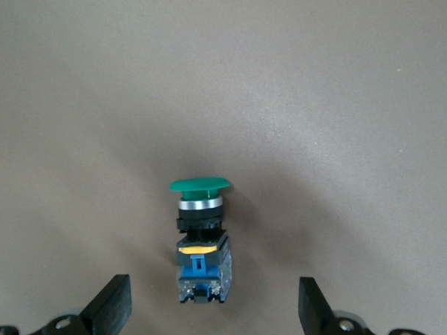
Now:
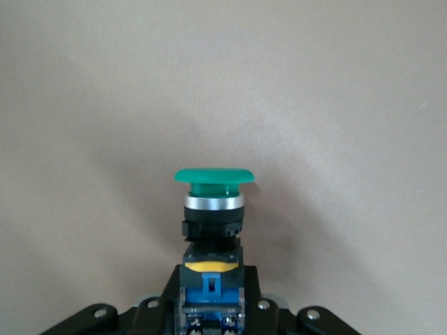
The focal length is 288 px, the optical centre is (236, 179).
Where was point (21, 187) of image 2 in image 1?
[44, 177]
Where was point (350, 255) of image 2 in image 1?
[342, 215]
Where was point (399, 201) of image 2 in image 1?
[384, 161]
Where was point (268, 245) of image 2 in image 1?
[266, 211]
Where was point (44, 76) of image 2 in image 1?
[54, 76]
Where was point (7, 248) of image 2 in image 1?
[36, 232]
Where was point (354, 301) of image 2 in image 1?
[349, 257]
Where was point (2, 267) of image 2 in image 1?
[34, 249]
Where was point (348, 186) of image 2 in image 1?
[335, 151]
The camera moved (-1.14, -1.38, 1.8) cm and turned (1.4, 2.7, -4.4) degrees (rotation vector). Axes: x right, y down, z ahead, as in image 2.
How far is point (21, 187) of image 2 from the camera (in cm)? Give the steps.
Match in image 1: (44, 177)
Lens distortion: small
Corrected for the turn = (44, 177) rotated by (-1.4, -2.7, 4.4) degrees = (24, 168)
Parallax in y = 168 - 187 = -19 px
Pixels from centre = 168 - 179 = -11 px
Depth = (focal length * move down - pixels from centre * move ahead) / parallax = (288 * (-1.38) - (-11) * 1.8) / (-19) = (-397.44 - (-19.8)) / (-19) = -377.64 / (-19) = 19.9 cm
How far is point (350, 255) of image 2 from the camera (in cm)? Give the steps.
Match in image 1: (342, 215)
Lens distortion: small
Corrected for the turn = (342, 215) rotated by (-1.4, -2.7, 4.4) degrees = (324, 229)
Parallax in x = 324 - 350 = -26 px
Pixels from centre = 324 - 236 = 88 px
Depth = (focal length * move right - pixels from centre * move ahead) / parallax = (288 * (-1.14) - 88 * 1.8) / (-26) = (-328.32 - 158.4) / (-26) = -486.72 / (-26) = 18.7 cm
